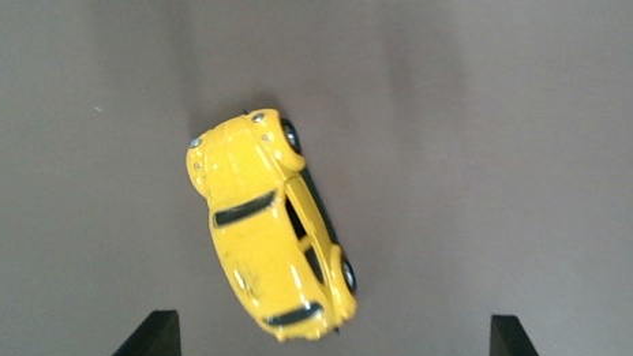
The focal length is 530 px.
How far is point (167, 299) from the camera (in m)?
0.26
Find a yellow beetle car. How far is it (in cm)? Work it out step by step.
Position in the image: (287, 268)
Endpoints: (227, 122), (316, 339)
Span in pixels = √((316 − 227)² + (339 − 122)²) = 235 px
Physical span ≈ 10.1 cm
Depth = focal length × physical span ÷ span in pixels = 530 × 10.1 ÷ 235 = 22.8 cm
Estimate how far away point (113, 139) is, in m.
0.26
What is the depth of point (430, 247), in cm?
24.5
